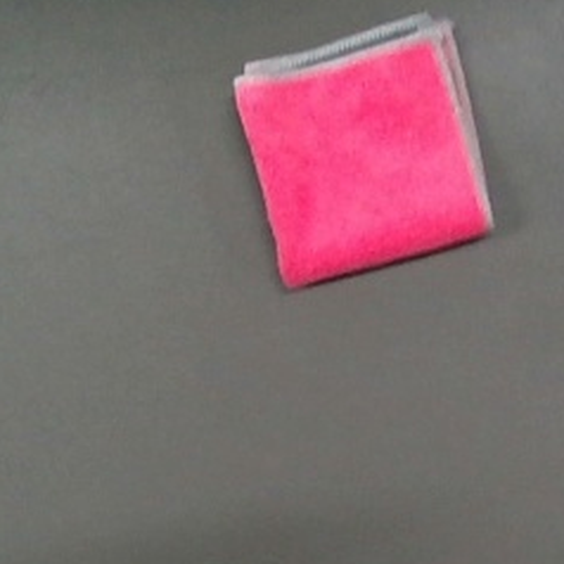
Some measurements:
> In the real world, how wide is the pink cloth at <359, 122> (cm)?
Around 11.7 cm, I'd say.
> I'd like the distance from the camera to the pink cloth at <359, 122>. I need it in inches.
It's 19.2 in away.
